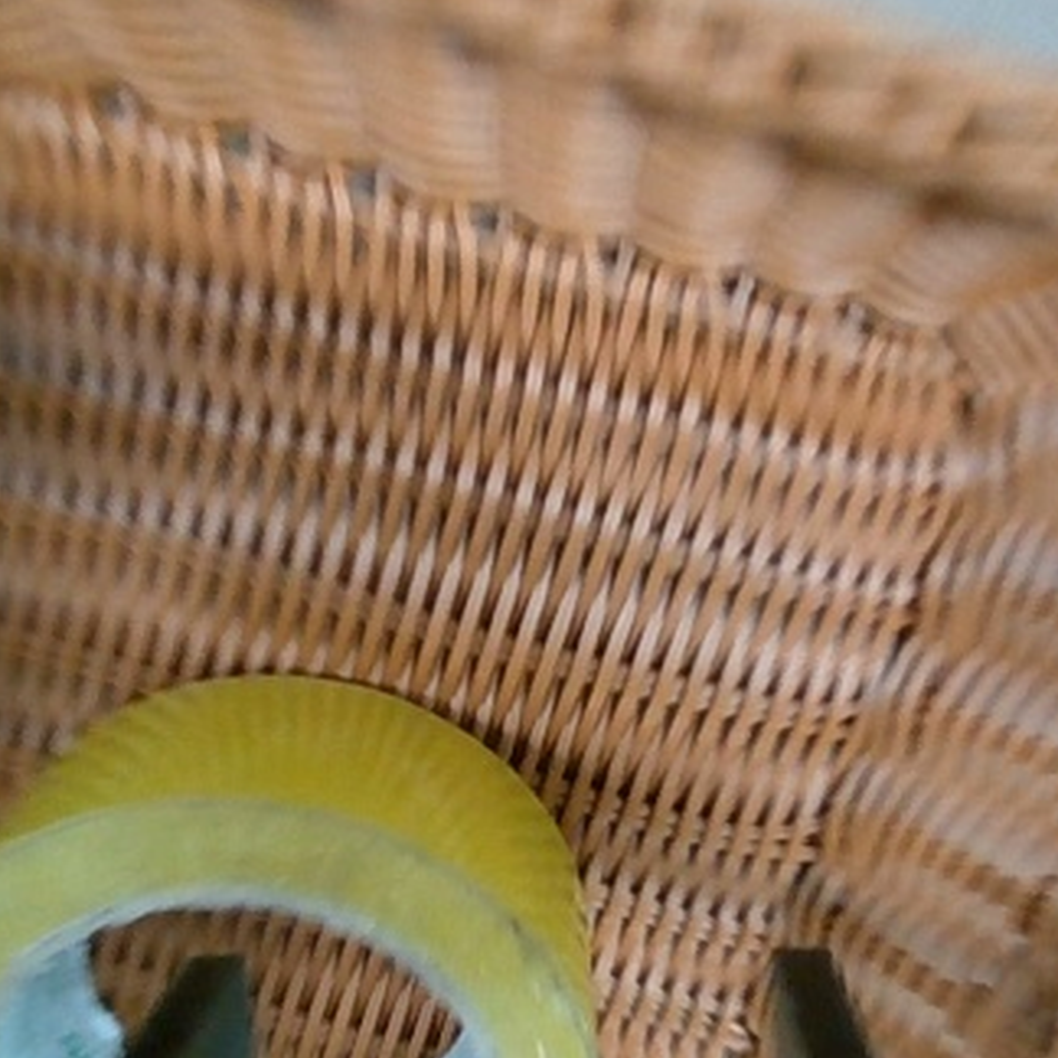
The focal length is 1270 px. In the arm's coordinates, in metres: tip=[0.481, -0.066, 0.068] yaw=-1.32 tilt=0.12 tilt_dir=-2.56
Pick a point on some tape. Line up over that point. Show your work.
Tape: pixel (328, 801)
Going straight down, the gripper lands at: (510, 938)
Gap right in the image ≈ -0.025 m
Gap up in the image ≈ 0.020 m
Image right, in the arm's axes = (cos(yaw), sin(yaw)) = (cos(-1.32), sin(-1.32)) = (0.248, -0.969)
Image up, in the arm's axes = (-sin(yaw), cos(yaw)) = (0.969, 0.248)
Move = gap right × image right + gap up × image up = -0.025 × (0.248, -0.969) + 0.020 × (0.969, 0.248) = (0.013, 0.029) m
Target = tip + move = (0.481, -0.066) + (0.013, 0.029) = (0.494, -0.037) m
Length of the move = √(0.013² + 0.029²) = 0.032 m
Lined up before the move (within 0.02 m)? 0.032 ≥ 0.02, so no
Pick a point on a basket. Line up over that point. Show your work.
Basket: pixel (145, 243)
Going straight down, the gripper lands at: (510, 938)
Gap right in the image ≈ -0.057 m
Gap up in the image ≈ 0.097 m
Image right, in the arm's axes = (cos(yaw), sin(yaw)) = (cos(-1.32), sin(-1.32)) = (0.248, -0.969)
Image up, in the arm's axes = (-sin(yaw), cos(yaw)) = (0.969, 0.248)
Move = gap right × image right + gap up × image up = -0.057 × (0.248, -0.969) + 0.097 × (0.969, 0.248) = (0.080, 0.079) m
Target = tip + move = (0.481, -0.066) + (0.080, 0.079) = (0.561, 0.013) m
Length of the move = √(0.080² + 0.079²) = 0.112 m
Lined up before the move (within 0.02 m)? 0.112 ≥ 0.02, so no
